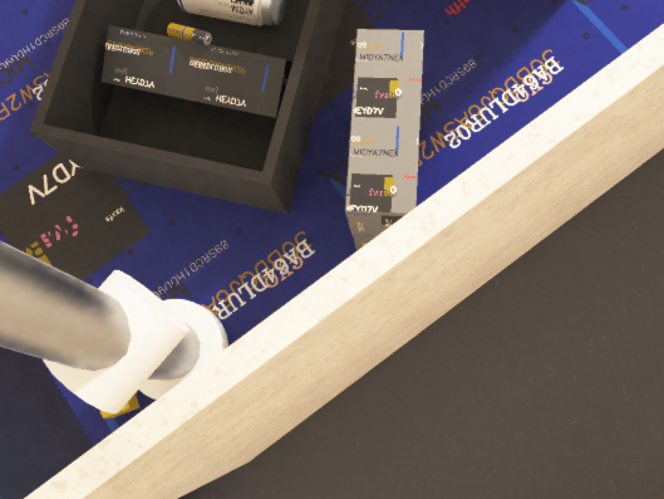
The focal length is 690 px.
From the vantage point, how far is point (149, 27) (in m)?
0.858

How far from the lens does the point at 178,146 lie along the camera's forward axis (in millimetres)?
824

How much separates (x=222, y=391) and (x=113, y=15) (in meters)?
0.567

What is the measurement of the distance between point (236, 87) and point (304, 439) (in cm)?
80.7

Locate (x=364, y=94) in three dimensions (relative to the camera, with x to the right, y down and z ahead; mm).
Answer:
(29, -136, 609)

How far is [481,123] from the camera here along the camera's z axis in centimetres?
79.8

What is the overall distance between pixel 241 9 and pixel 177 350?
394mm

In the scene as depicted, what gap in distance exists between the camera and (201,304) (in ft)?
2.583

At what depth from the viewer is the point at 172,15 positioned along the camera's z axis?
858 mm

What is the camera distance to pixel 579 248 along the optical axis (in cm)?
137.1

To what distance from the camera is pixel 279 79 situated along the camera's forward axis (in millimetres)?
744

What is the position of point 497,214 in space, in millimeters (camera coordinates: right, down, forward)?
(124, -26, 521)

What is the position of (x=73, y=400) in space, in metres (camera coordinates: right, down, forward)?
(-0.288, 0.167, 0.780)

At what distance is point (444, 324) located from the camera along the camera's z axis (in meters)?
1.367

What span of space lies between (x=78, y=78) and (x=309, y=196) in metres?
0.285

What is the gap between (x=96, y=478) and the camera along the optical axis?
39.9 centimetres

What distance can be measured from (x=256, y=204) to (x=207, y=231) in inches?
2.67
